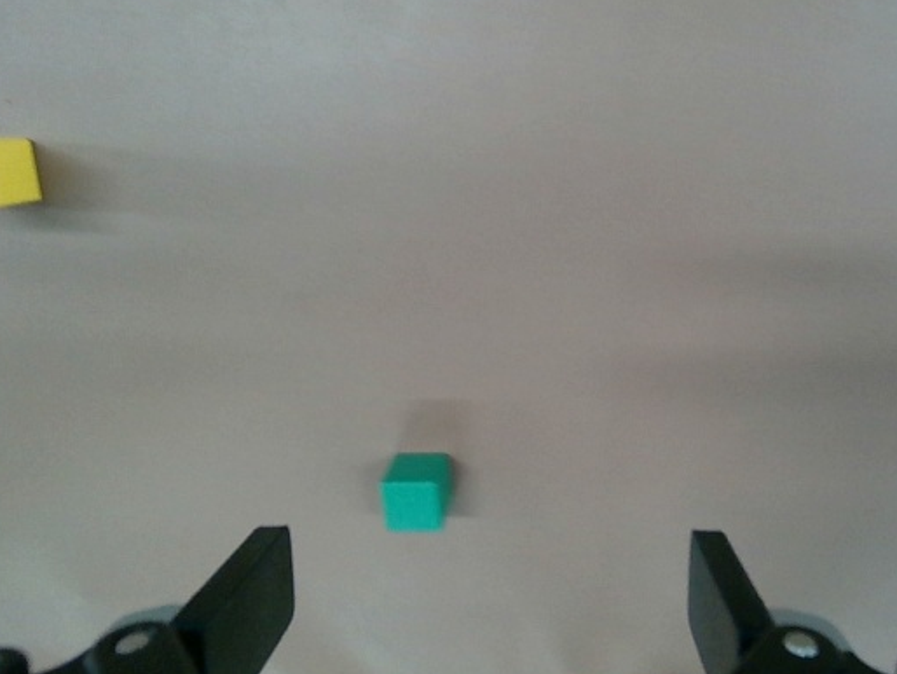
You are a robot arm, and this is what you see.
**Taking the green cube at <416, 495> as the fixed target, in which direction, right or left, must the yellow cube at <7, 171> travel within the frame?**
Right

**Can you tell me if the green cube at <416, 495> is narrow enough for a gripper that opens to 11 cm?**
Yes

**Ignoring left and right, is the green cube at <416, 495> up or down from the yellow cube at <7, 171> in the picture?**
Down

